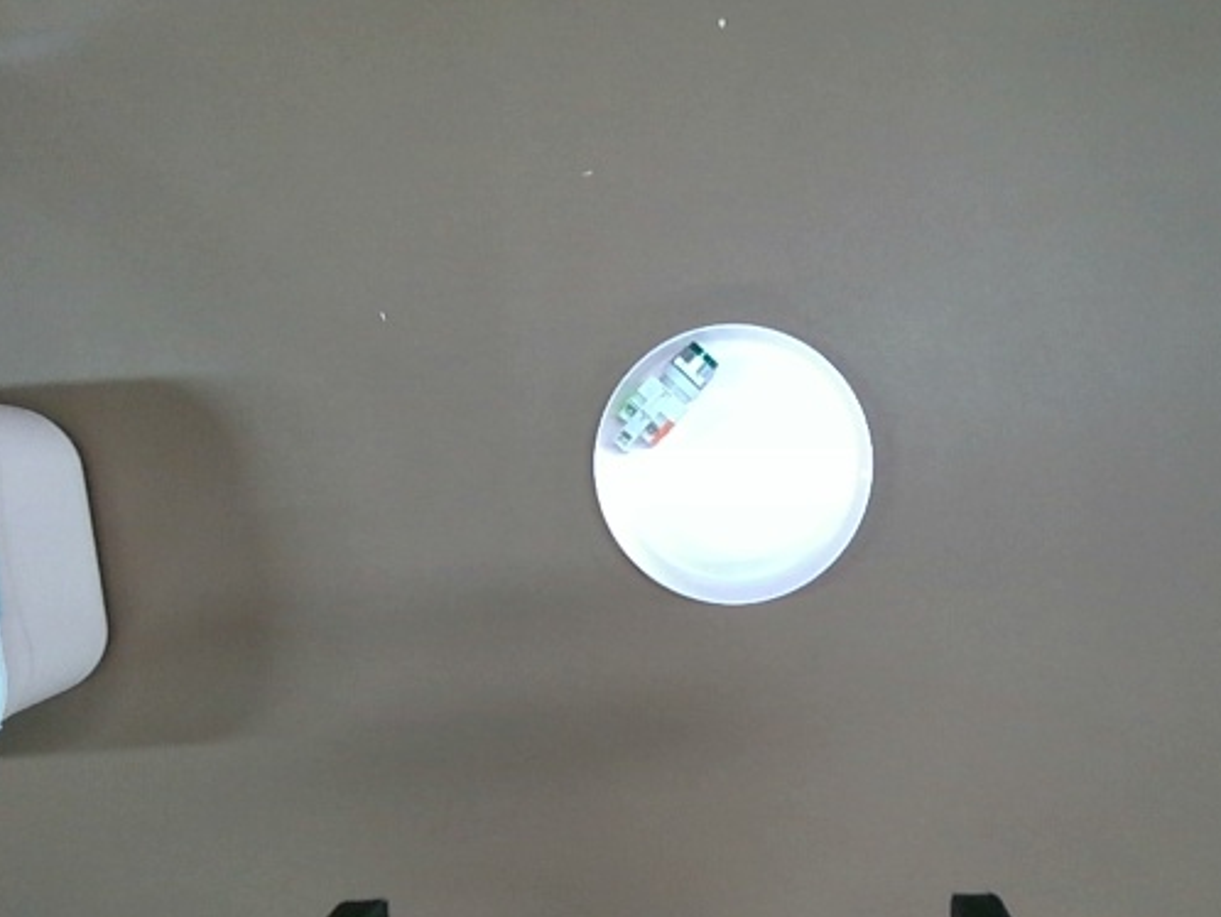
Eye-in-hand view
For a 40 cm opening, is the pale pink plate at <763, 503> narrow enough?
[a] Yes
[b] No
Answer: a
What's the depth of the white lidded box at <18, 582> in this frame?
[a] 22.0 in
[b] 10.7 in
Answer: a
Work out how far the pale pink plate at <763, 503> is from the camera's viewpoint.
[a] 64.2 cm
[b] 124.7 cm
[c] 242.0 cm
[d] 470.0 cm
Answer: a
